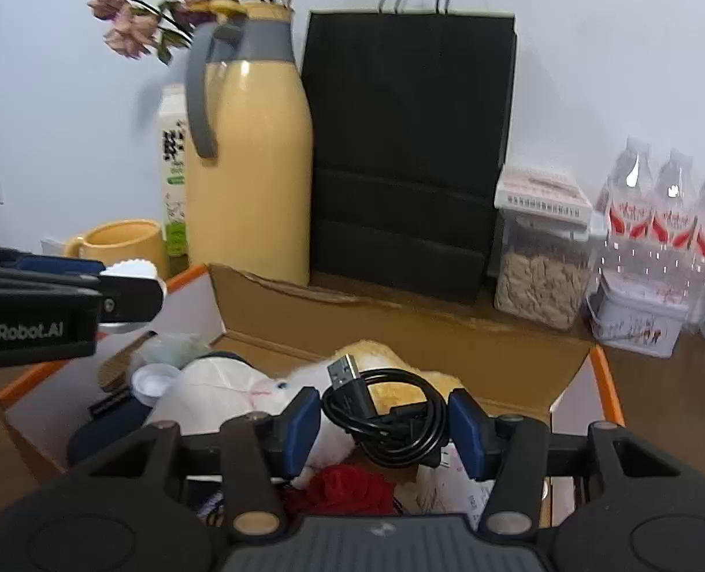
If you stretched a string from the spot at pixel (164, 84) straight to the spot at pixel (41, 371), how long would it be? They're about 0.67 m apart.
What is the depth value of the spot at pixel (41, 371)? Estimated at 0.21 m.
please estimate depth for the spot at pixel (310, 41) Maybe 0.46 m.
